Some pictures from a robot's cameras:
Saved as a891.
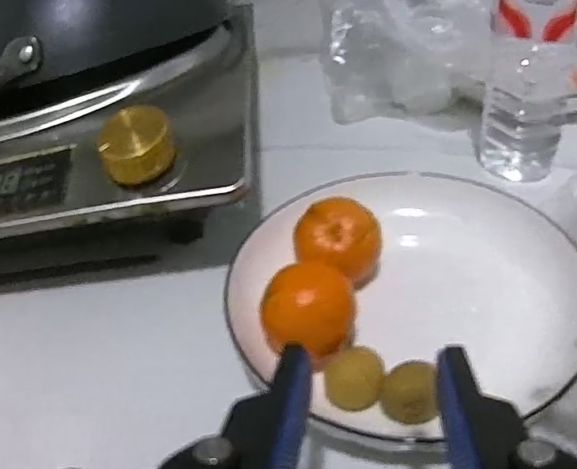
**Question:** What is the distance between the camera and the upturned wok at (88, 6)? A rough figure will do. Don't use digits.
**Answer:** thirty-two centimetres

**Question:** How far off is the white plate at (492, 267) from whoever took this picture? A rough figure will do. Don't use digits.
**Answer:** twenty-five centimetres

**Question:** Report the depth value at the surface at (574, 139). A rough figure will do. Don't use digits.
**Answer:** thirty-eight centimetres

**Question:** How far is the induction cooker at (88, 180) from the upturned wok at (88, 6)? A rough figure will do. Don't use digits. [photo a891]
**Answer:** seventeen centimetres

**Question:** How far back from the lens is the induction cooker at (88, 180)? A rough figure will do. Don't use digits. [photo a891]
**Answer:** twenty-five centimetres

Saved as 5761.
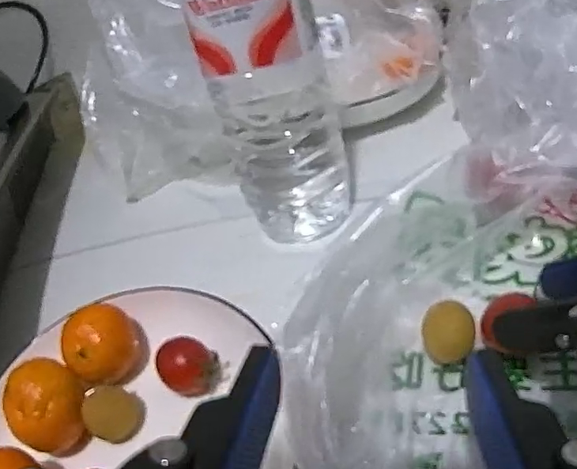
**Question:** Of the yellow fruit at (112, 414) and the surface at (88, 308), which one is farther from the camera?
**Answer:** the surface at (88, 308)

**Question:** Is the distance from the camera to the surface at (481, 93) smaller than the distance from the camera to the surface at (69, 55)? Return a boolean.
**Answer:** true

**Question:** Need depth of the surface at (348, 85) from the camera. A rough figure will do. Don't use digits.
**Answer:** thirty-four centimetres

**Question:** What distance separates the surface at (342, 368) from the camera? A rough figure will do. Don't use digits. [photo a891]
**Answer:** nineteen centimetres

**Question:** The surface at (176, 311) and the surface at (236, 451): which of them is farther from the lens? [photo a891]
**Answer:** the surface at (176, 311)

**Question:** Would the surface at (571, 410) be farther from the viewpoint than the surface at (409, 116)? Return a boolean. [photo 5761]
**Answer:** false

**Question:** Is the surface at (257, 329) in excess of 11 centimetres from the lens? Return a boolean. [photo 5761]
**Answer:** true

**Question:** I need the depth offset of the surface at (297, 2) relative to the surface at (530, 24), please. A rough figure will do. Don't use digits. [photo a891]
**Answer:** thirty-three centimetres

